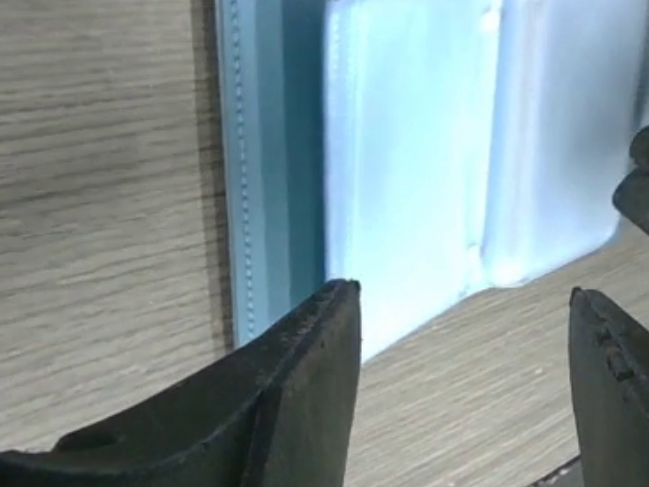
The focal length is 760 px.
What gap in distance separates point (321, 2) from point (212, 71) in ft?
0.096

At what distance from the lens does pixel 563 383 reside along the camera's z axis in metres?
0.299

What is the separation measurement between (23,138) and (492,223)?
127 millimetres

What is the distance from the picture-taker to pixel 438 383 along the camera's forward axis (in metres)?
0.255

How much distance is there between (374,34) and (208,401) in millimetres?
112

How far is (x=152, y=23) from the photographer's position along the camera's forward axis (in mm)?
164

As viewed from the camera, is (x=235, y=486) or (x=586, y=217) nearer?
(x=235, y=486)

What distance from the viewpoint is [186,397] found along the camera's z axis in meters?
0.093

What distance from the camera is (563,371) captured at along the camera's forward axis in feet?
0.970

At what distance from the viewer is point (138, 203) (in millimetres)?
177

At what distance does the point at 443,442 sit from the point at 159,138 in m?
0.153

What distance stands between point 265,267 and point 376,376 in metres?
0.063

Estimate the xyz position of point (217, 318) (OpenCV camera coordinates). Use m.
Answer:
(-0.025, 0.018, 0.199)

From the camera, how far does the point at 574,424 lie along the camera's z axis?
12.39 inches

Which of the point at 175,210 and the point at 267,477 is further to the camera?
the point at 175,210

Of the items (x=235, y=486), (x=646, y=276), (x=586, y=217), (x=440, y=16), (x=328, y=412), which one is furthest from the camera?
(x=646, y=276)

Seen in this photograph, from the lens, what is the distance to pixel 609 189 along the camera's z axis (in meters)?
0.254

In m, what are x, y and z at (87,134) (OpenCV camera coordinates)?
(-0.047, -0.022, 0.166)

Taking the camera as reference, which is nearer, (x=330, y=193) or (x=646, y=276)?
(x=330, y=193)

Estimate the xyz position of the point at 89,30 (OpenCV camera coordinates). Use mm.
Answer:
(-45, -42, 158)

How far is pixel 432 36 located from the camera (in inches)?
7.46

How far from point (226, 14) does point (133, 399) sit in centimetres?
9.3

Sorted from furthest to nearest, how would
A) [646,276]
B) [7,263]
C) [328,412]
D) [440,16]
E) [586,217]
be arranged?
[646,276]
[586,217]
[440,16]
[7,263]
[328,412]
